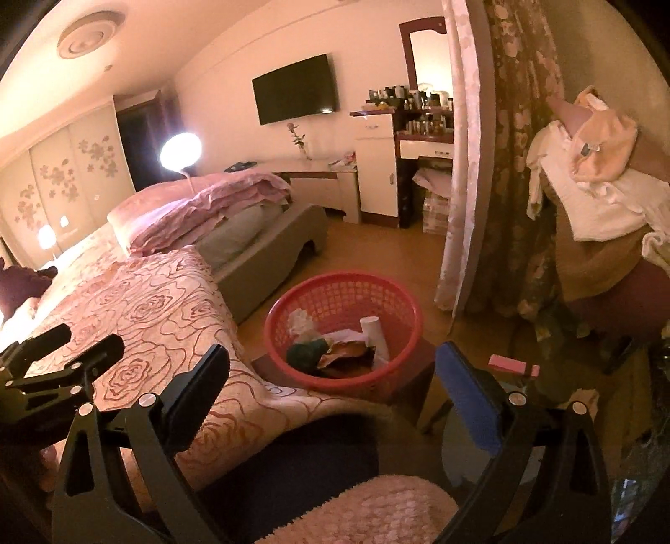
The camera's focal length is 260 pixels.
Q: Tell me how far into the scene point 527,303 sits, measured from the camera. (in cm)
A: ~68.2 centimeters
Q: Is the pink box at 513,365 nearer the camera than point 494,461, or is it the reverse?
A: Point 494,461
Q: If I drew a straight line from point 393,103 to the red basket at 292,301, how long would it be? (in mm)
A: ~1573 millimeters
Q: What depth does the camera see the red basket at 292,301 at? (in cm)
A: ~38.9 centimeters
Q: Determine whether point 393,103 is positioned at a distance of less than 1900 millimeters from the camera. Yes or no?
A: Yes
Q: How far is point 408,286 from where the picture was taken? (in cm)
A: ~121.7 centimeters
